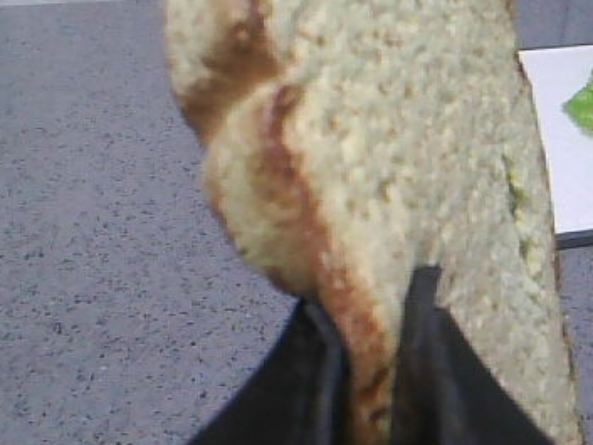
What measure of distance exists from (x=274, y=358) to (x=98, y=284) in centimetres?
35.0

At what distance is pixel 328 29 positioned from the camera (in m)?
0.12

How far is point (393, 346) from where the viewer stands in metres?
0.11

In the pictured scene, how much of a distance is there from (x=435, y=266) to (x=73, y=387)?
29.3 centimetres

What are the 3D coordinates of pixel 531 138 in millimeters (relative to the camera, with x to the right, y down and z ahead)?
(49, -17, 167)

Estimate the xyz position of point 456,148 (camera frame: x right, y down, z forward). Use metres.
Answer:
(0.027, -0.013, 0.139)

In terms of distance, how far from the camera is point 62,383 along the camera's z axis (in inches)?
15.12

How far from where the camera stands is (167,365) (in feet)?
1.28

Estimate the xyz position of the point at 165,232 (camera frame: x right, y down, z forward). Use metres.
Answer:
(-0.073, 0.005, 0.472)

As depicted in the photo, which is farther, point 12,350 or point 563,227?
point 563,227

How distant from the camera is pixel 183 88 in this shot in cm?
11.7

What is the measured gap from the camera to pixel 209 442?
0.268 feet

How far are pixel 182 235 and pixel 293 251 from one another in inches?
14.28

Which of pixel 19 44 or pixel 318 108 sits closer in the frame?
pixel 318 108

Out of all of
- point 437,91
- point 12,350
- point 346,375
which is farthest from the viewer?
point 12,350

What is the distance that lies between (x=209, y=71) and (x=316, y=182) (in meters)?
0.02

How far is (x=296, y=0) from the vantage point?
0.11 meters

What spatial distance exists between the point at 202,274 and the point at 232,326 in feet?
0.14

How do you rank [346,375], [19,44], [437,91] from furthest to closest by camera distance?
[19,44] > [437,91] > [346,375]

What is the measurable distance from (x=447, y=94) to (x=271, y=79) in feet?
0.14

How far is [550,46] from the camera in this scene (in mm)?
672

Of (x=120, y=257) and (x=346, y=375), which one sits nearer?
(x=346, y=375)

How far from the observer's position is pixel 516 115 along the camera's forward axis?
16.3 centimetres
